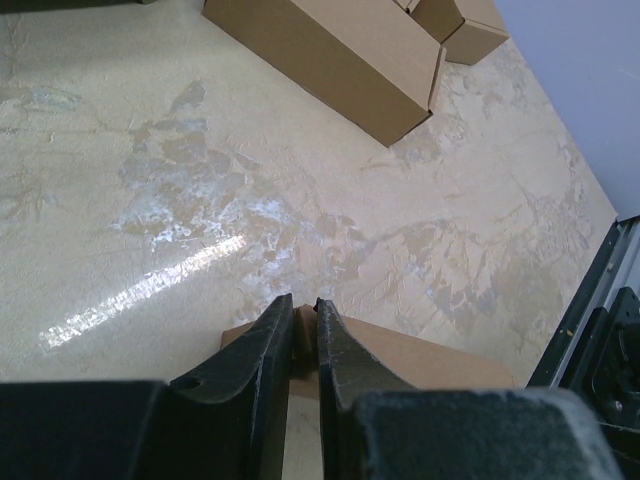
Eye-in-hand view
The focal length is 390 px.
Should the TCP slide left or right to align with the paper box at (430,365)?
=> Right.
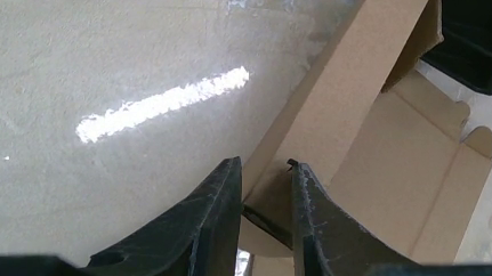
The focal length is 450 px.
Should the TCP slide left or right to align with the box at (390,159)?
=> Right.
